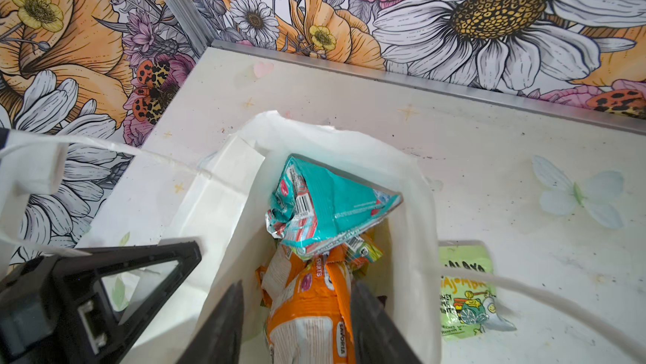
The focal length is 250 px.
Q1. If the photo is rotated 90 degrees clockwise, which ends up farther left: the pale green packet near (468, 310) or the teal packet near (327, 207)?
A1. the pale green packet

Q2. Would a camera move just long enough to touch the teal packet near (327, 207) be too short to touch the pale green packet near (468, 310)?
A2. yes

Q3. Does the pale green packet near (468, 310) lie within pixel columns 0 to width / 2?
A3. no

Q4. In a horizontally flipped copy of this image, which side of the pale green packet near (468, 310) would the teal packet near (327, 207) be on, right or left?
A4. right

Q5. After turning the picture upside down, would the pale green packet near (468, 310) end up nearer the bottom edge than the teal packet near (327, 207)?
A5. no

